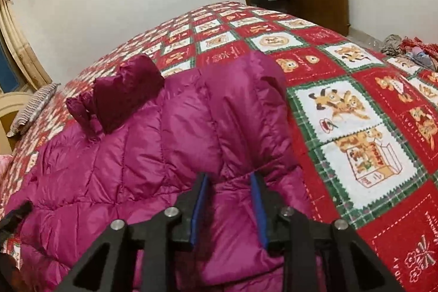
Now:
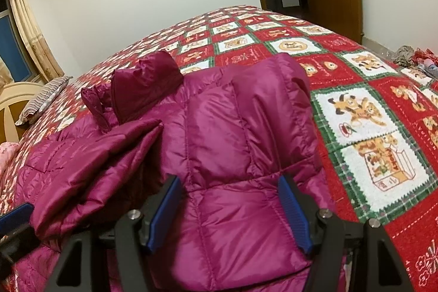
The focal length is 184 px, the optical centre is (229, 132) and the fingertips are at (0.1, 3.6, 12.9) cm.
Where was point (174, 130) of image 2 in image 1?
[151, 135]
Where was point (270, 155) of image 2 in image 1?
[240, 157]
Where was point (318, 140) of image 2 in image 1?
[292, 139]
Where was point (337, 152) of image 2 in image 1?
[317, 150]
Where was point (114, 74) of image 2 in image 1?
[96, 83]
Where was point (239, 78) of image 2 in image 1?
[211, 80]
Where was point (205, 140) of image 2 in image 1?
[179, 144]
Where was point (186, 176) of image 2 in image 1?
[163, 179]
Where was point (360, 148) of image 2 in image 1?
[342, 145]
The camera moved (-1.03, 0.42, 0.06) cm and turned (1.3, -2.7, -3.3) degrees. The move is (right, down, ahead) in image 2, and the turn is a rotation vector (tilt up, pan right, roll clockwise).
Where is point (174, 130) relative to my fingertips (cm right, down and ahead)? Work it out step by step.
Match in image 1: (151, 135)
Lens distortion: too large to triangulate
Depth ≈ 13.3 cm
Right of the camera = (x − centre x) × depth ÷ focal length = (174 − 229) × 13.3 ÷ 184 = -4.0 cm
Down from the camera = (y − centre y) × depth ÷ focal length = (130 − 132) × 13.3 ÷ 184 = -0.1 cm
From the fingertips = (right, down, depth) − fingertips = (-4.0, -0.1, 13.3) − (0.1, 3.6, 12.9) = (-4.1, -3.7, 0.4) cm
Between the fingers? no
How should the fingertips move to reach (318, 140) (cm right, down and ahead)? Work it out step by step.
Match in image 1: (292, 139)
Lens distortion: too large to triangulate
Depth ≈ 12.9 cm
Right of the camera ≈ 6.8 cm
Down from the camera ≈ 0.6 cm
From the fingertips = (right, down, depth) − fingertips = (6.8, 0.6, 12.9) − (0.1, 3.6, 12.9) = (6.7, -3.0, 0.0) cm
Between the fingers? no
